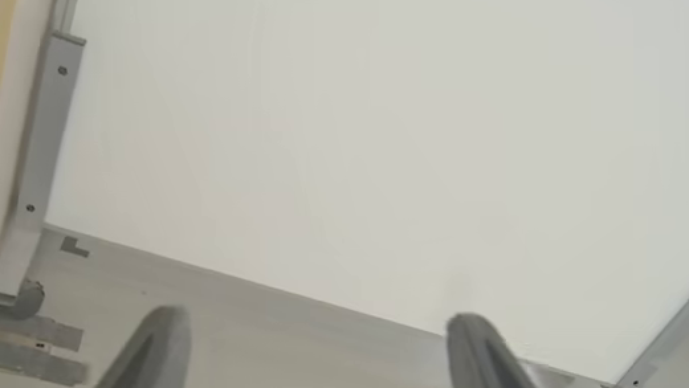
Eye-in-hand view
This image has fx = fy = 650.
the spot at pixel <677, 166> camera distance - 107.0 centimetres
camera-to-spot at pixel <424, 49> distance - 93.2 centimetres
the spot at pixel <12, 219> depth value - 94.4 centimetres
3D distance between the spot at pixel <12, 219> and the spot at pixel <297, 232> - 43.0 centimetres
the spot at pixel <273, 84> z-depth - 92.2 centimetres
